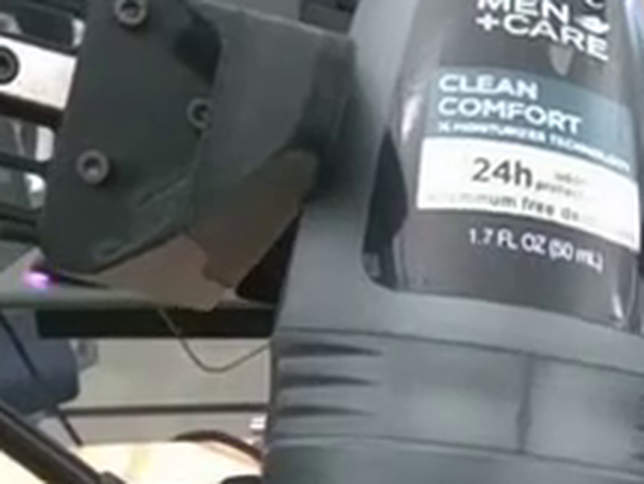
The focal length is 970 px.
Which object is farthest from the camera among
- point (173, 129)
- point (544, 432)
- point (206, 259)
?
point (173, 129)

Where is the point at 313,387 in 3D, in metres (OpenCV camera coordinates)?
(-0.001, 0.014, 0.094)

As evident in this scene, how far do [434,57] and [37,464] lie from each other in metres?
0.59

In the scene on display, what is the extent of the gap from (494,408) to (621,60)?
0.04 metres

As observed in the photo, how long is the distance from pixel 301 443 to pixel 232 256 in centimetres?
4.3

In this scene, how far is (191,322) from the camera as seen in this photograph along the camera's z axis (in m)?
1.03

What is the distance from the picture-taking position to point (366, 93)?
10.5cm

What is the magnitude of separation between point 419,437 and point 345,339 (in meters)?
0.01

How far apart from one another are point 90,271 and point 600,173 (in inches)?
3.33

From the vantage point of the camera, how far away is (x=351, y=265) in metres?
0.10

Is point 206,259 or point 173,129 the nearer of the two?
point 206,259

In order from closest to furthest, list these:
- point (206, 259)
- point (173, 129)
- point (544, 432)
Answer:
1. point (544, 432)
2. point (206, 259)
3. point (173, 129)

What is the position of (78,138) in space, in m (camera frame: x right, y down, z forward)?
(-0.037, -0.015, 0.153)

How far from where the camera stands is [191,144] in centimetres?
15.4

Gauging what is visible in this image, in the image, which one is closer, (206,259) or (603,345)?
(603,345)

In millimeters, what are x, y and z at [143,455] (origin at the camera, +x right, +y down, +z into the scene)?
(-149, 180, 802)

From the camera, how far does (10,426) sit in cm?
62.6

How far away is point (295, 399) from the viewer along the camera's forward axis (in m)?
0.10

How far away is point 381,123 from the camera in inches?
4.01

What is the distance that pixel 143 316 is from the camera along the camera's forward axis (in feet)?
3.42

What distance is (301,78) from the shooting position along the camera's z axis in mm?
101

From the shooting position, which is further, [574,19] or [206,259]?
[206,259]
